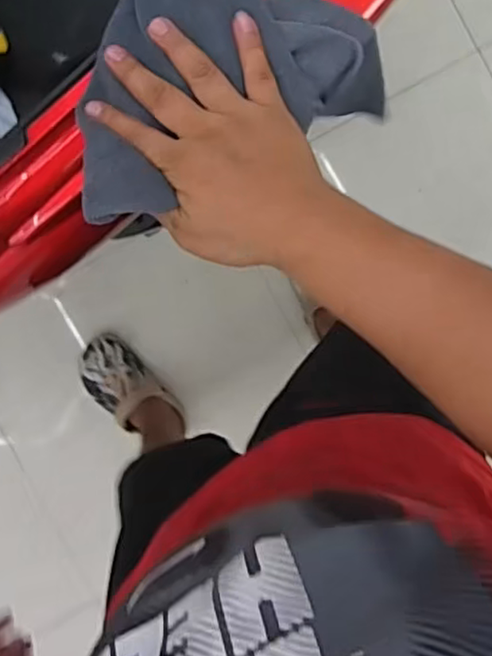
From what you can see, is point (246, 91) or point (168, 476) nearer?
point (246, 91)

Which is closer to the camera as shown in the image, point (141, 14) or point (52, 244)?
point (141, 14)

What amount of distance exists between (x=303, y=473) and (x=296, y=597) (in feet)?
0.866

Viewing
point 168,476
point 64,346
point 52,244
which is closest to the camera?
point 52,244

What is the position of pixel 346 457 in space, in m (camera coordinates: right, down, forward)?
(0.081, 0.098, 0.557)

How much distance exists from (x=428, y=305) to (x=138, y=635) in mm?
208

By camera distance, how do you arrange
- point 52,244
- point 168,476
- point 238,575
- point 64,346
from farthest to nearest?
point 64,346
point 168,476
point 52,244
point 238,575

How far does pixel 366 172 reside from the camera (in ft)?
4.144

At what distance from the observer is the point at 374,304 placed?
35.3cm

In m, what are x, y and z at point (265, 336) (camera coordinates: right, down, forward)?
(0.035, 0.005, 1.277)

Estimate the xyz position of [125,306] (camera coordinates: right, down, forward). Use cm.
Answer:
(-23.7, -5.1, 124.7)

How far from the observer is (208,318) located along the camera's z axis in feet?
4.183

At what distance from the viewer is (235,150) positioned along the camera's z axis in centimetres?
36.4

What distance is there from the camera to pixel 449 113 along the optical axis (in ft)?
3.922

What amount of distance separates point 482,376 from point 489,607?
123 mm

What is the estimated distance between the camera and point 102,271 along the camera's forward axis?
1.221 m

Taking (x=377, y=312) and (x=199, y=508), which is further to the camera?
(x=199, y=508)

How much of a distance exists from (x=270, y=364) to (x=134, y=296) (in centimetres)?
29.7

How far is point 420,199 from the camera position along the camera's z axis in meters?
1.268

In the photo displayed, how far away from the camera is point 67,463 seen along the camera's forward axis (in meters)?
1.263

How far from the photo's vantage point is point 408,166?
49.13 inches

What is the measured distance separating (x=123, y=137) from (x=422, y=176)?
0.991 metres

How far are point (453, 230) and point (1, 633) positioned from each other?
1027 millimetres
